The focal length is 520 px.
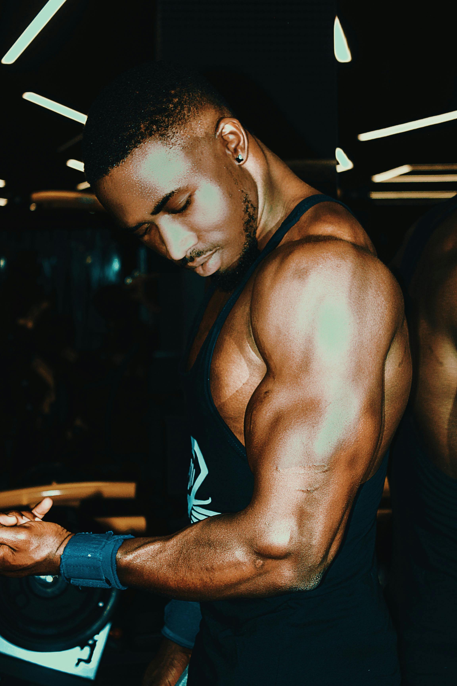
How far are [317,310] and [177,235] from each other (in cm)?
41

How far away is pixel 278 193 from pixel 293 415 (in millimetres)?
541

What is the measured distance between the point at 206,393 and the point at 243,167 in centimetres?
49

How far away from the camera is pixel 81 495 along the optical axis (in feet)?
7.86

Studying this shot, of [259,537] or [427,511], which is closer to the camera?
[259,537]

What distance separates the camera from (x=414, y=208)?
362 inches

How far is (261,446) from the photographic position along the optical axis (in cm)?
83

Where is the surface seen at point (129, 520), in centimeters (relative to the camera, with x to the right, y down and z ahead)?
(-45, 81, 236)

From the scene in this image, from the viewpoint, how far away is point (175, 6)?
2.10 metres

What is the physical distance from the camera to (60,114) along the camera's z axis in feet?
14.9

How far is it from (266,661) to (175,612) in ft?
1.48

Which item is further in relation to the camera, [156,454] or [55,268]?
[55,268]

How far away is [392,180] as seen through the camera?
25.0 ft

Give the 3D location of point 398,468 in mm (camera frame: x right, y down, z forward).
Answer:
(422, 313, 1295)

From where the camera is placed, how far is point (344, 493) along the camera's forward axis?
0.82 meters

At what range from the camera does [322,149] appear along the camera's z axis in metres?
2.09

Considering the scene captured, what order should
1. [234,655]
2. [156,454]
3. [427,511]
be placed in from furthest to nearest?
[156,454], [427,511], [234,655]

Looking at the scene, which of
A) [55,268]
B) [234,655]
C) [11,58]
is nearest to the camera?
[234,655]

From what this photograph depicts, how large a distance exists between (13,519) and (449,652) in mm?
985

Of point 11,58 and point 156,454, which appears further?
point 156,454

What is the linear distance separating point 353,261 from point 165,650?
1.13 metres

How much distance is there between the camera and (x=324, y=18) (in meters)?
2.12

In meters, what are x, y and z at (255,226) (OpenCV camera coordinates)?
(0.06, -0.25, 1.12)
